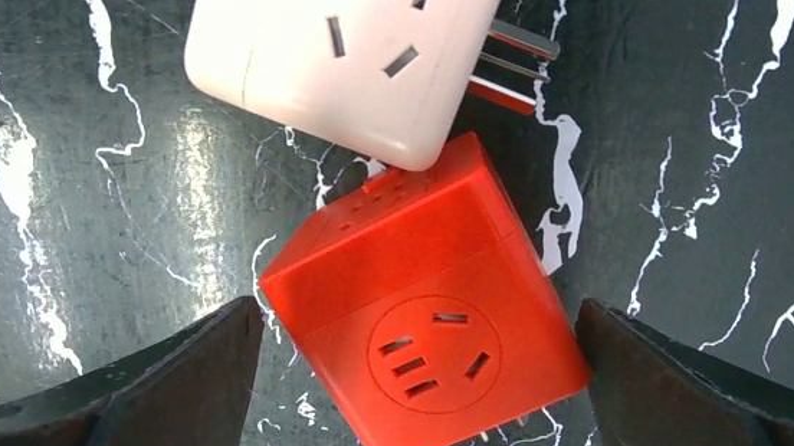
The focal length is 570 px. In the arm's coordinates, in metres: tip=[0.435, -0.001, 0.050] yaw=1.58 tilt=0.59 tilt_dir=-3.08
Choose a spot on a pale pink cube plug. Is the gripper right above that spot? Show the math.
Pale pink cube plug: at (354, 13)
Where the gripper would land: (417, 308)
Gap right in the image ≈ -0.010 m
Gap up in the image ≈ 0.071 m
Image right, in the arm's axes = (cos(yaw), sin(yaw)) = (cos(1.58), sin(1.58)) = (-0.009, 1.000)
Image up, in the arm's axes = (-sin(yaw), cos(yaw)) = (-1.000, -0.009)
Move = gap right · image right + gap up · image up = -0.010 · (-0.009, 1.000) + 0.071 · (-1.000, -0.009) = (-0.071, -0.011) m
Target = tip + move = (0.435, -0.001) + (-0.071, -0.011) = (0.364, -0.012) m
Length of the move = √((-0.071)² + (-0.011)²) = 0.072 m
Lined up (within 0.02 m)? 0.072 ≥ 0.02, so no
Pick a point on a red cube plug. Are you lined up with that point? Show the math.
Red cube plug: at (426, 315)
Where the gripper would land: (417, 308)
Gap right in the image ≈ 0.003 m
Gap up in the image ≈ 0.008 m
Image right, in the arm's axes = (cos(yaw), sin(yaw)) = (cos(1.58), sin(1.58)) = (-0.009, 1.000)
Image up, in the arm's axes = (-sin(yaw), cos(yaw)) = (-1.000, -0.009)
Move = gap right · image right + gap up · image up = 0.003 · (-0.009, 1.000) + 0.008 · (-1.000, -0.009) = (-0.008, 0.003) m
Target = tip + move = (0.435, -0.001) + (-0.008, 0.003) = (0.427, 0.002) m
Length of the move = √((-0.008)² + 0.003²) = 0.009 m
Lined up (within 0.02 m)? 0.009 < 0.02, so yes
